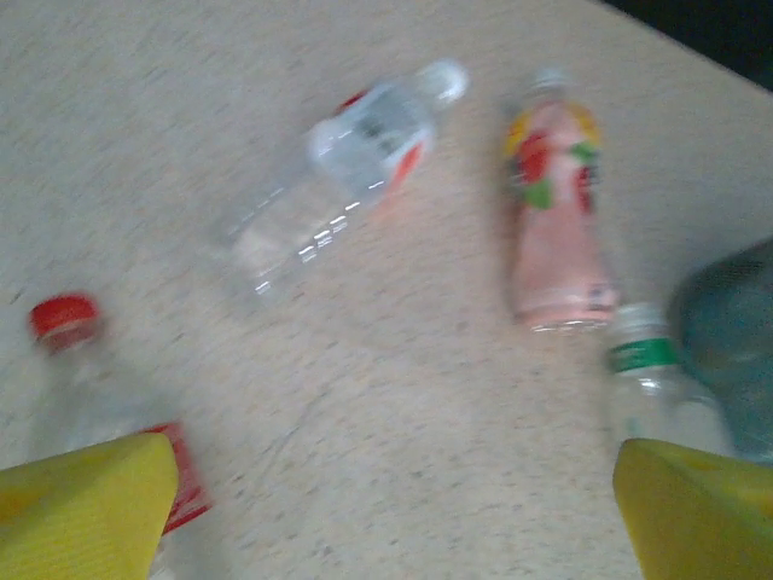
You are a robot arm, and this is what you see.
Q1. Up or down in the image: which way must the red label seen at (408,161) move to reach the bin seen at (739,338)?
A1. down

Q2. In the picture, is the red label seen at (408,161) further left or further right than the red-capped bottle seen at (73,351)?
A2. right

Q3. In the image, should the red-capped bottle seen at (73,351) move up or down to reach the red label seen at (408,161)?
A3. up

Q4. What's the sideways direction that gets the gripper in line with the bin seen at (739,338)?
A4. right

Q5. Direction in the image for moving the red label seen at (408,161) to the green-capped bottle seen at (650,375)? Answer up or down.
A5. down

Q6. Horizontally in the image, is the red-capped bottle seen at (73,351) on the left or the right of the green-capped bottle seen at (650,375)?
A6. left

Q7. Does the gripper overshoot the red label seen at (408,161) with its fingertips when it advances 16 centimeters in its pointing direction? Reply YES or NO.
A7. NO

